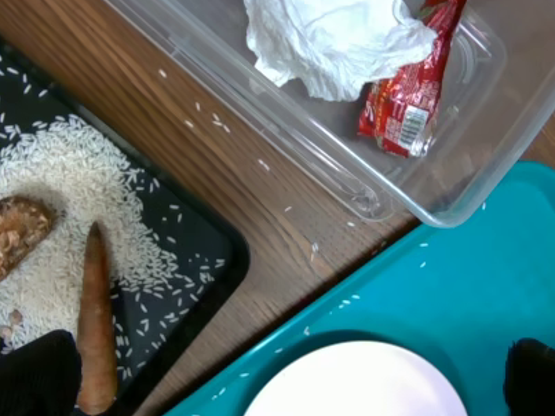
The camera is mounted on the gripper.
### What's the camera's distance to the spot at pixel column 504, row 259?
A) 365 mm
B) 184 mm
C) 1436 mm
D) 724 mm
A

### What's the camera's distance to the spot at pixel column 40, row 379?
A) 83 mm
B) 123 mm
A

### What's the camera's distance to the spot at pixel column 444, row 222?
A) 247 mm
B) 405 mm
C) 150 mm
A

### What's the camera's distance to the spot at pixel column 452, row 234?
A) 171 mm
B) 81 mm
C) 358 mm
C

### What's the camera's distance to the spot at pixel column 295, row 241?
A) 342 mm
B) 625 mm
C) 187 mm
A

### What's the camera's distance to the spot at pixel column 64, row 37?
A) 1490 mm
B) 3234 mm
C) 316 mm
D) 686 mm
C

